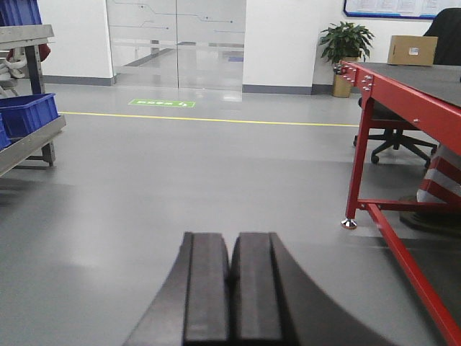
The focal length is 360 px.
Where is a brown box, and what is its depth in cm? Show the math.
Pixel: (408, 50)
Endpoints: (390, 49), (434, 51)
Span in pixels = √((434 − 390)² + (51 − 49)²) = 44 px
Physical span ≈ 23.6 cm
Depth = focal length × physical span / span in pixels = 360 × 23.6 / 44 = 193.1 cm
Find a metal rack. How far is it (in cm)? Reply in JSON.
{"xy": [27, 36], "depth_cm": 184.6}
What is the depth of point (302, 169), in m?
2.505
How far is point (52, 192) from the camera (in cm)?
208.9
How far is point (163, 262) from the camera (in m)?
1.534
